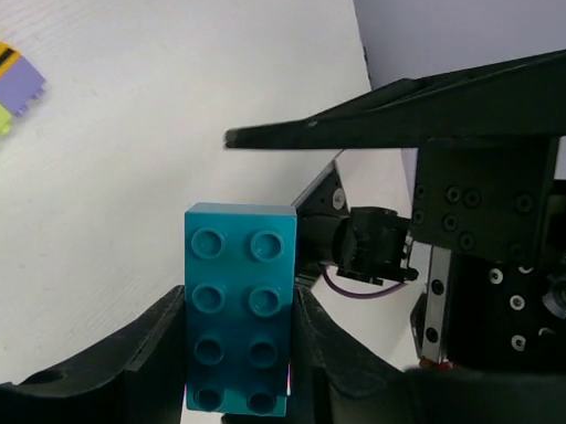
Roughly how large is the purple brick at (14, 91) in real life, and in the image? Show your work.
Actual span: about 3.0 cm
Edge pixels: (2, 104), (36, 71)
Apparent span = sqrt((36 - 2)^2 + (104 - 71)^2) = 47 px
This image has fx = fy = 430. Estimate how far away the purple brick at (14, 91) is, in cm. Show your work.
Distance from the camera = focal length * actual span / apparent span = 430 * 3.0 / 47 = 27.4 cm
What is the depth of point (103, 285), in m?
0.36
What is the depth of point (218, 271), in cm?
12.3
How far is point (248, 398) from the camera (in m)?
0.13
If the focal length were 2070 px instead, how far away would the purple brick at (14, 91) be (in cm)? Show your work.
Distance from the camera = focal length * actual span / apparent span = 2070 * 3.0 / 47 = 132.1 cm
